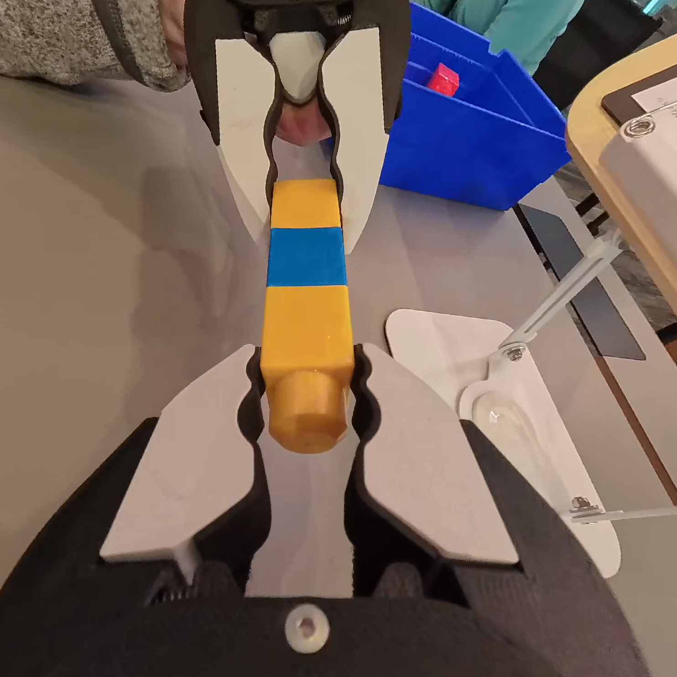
[request] Tell me if pixel <473, 511> is farther away than pixel <619, 264>. (yes/no)
[reply] No.
[request] Depth to pixel <172, 559>, please. (Unit: inches)
[reply] ~2.2 in.
[request] Compare the depth of pixel <402, 148> and pixel <161, 463>. Which is farther?
[reply] Pixel <402, 148>.
